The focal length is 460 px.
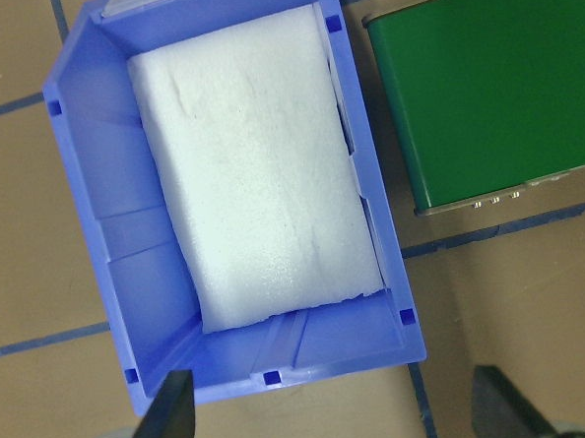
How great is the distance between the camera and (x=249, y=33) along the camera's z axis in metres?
0.392

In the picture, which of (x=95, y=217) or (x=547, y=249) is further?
(x=547, y=249)

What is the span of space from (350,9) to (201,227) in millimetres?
238

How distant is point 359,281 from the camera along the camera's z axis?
0.399 metres

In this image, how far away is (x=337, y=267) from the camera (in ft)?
1.314

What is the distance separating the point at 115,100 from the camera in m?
0.376

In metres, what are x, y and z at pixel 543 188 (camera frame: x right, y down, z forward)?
(0.223, -0.027, 0.404)

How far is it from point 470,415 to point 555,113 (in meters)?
0.283

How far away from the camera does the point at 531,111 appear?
33.2 cm

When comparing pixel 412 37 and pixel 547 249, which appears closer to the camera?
pixel 412 37

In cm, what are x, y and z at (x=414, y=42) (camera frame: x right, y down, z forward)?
(9.0, -13.0, 33.7)

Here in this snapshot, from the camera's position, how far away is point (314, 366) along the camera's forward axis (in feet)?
0.984

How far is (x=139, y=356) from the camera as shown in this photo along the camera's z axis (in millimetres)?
321

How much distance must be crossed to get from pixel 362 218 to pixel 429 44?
146 millimetres

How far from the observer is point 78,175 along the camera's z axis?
30.7cm

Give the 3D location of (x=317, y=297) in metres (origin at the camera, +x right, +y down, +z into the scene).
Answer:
(0.022, 0.070, 0.404)

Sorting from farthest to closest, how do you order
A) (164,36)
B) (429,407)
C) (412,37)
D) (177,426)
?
(429,407), (164,36), (412,37), (177,426)

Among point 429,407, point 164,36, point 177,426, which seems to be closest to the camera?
point 177,426

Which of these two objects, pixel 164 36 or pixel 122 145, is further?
pixel 164 36

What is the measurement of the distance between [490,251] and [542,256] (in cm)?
4.5

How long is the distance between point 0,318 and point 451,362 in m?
0.458

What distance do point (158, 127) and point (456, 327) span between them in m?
0.328

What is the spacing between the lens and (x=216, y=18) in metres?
0.386
